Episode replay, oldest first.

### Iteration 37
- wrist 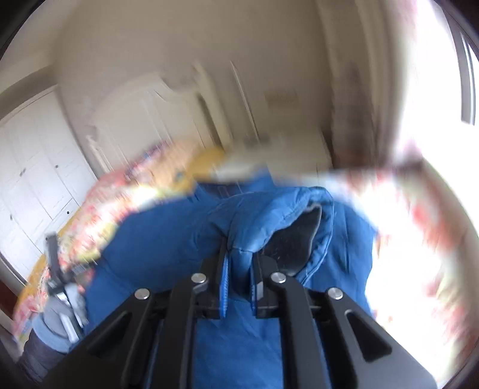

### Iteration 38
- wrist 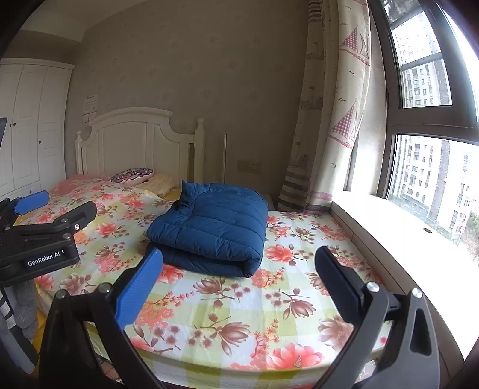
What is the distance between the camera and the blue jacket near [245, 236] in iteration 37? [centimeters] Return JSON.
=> {"estimate_cm": 10.9}
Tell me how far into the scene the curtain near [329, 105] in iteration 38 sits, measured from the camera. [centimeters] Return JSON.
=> {"estimate_cm": 62.1}
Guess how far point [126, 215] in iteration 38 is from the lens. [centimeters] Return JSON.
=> {"estimate_cm": 60.3}
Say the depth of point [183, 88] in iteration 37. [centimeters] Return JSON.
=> {"estimate_cm": 96.4}
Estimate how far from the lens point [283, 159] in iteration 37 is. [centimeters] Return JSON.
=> {"estimate_cm": 78.7}
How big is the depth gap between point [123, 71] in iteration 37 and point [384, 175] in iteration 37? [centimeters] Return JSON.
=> {"estimate_cm": 63.7}
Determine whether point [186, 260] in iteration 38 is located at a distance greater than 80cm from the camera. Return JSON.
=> {"estimate": false}
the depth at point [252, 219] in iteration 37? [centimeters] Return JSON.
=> {"estimate_cm": 11.5}
